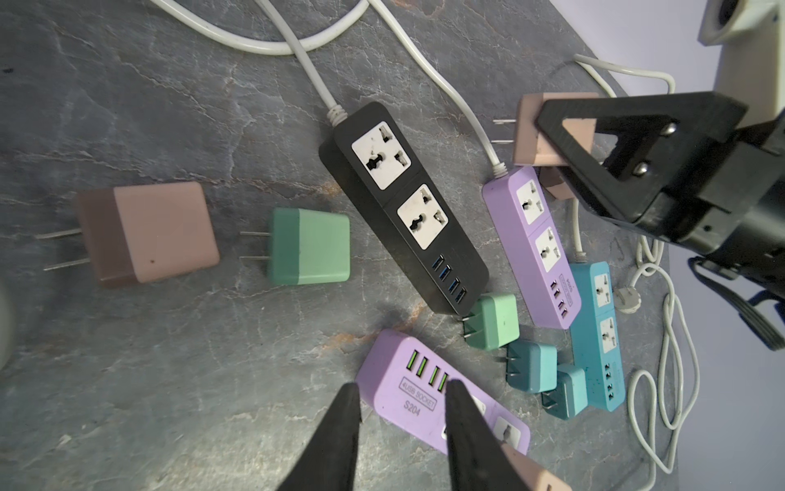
I need the 3D location of the purple plastic power strip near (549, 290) in the camera's coordinate frame (x right, y down, z forward). What is it in meters?
(0.150, 0.046, 0.273)

